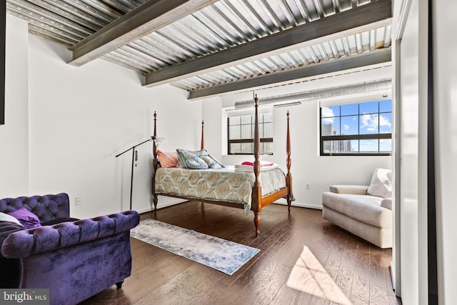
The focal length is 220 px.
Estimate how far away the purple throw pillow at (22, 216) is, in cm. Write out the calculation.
Opposite edges: (7, 213), (41, 225)
Physical size: about 32.0 cm
Size in the image = sqrt((41 - 7)^2 + (225 - 213)^2) = 36 px
Depth = focal length * physical size / size in the image = 220 * 32.0 / 36 = 195.6 cm
